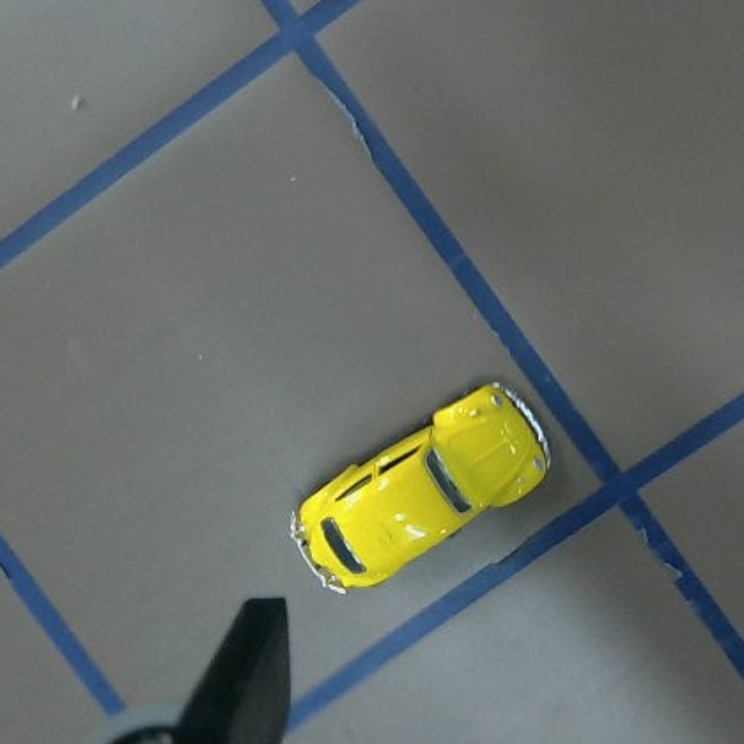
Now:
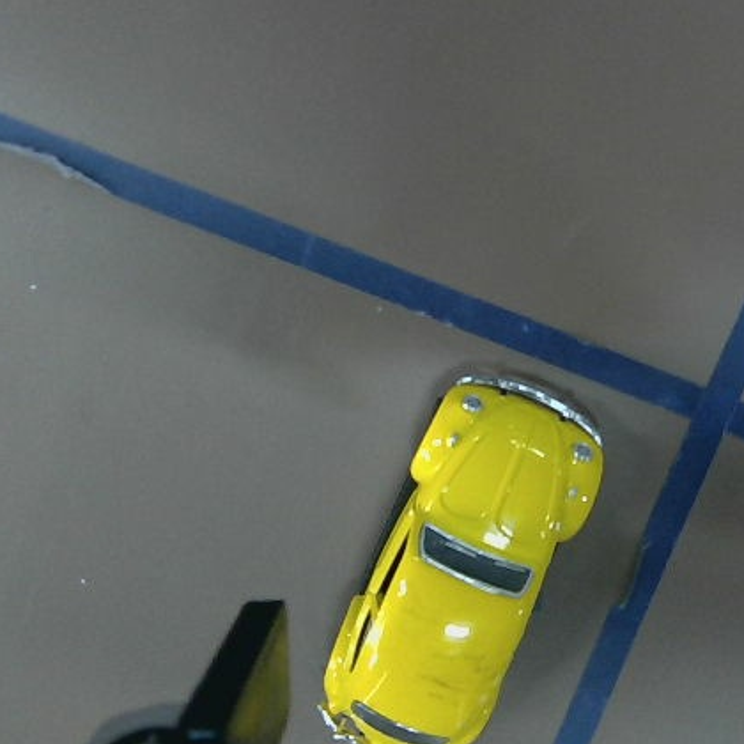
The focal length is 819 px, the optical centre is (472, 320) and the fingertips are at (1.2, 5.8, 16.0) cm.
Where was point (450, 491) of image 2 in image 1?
[455, 439]
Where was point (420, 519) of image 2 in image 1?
[431, 443]
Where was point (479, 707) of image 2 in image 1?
[394, 562]
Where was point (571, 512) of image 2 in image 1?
[510, 491]
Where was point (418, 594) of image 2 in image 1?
[409, 479]
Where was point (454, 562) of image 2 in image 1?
[437, 476]
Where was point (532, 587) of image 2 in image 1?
[466, 516]
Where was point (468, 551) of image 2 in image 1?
[447, 476]
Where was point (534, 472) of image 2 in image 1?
[506, 457]
